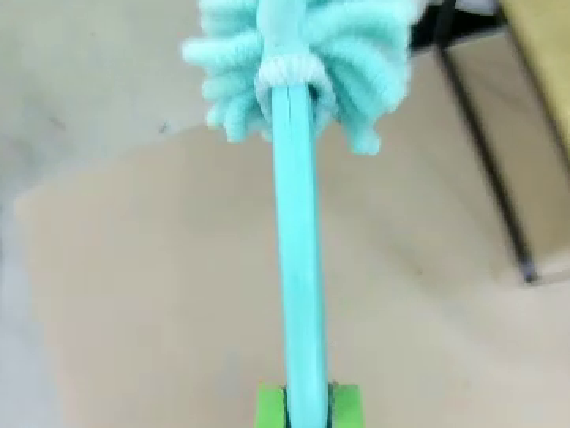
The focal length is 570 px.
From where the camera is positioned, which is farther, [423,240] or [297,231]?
[423,240]

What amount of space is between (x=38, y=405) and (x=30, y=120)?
31.84 inches

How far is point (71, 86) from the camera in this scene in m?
1.557

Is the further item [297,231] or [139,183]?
[139,183]

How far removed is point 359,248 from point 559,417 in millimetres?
207

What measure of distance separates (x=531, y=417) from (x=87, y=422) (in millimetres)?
361

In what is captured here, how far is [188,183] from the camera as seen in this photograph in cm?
46.4

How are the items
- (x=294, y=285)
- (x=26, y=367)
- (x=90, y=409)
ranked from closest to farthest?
1. (x=294, y=285)
2. (x=90, y=409)
3. (x=26, y=367)

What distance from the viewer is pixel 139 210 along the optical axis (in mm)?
466

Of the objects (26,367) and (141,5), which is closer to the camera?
(26,367)

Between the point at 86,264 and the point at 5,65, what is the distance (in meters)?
1.447

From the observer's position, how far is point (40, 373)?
137.8cm

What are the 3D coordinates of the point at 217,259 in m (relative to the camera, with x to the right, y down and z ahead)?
(-0.053, 0.036, 0.449)

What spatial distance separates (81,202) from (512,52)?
39.0cm

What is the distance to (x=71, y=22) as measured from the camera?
1604mm

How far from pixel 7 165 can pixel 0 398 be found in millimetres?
669

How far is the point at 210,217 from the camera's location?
45.6cm

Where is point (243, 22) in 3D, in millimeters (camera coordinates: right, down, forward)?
(-10, -48, 138)

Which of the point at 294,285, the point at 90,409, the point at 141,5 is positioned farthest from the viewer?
the point at 141,5

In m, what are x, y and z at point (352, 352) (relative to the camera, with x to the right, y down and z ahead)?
(0.052, 0.104, 0.421)

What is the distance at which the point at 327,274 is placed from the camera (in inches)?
17.11

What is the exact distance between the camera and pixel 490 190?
42.9 cm

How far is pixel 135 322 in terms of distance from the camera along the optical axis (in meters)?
0.450
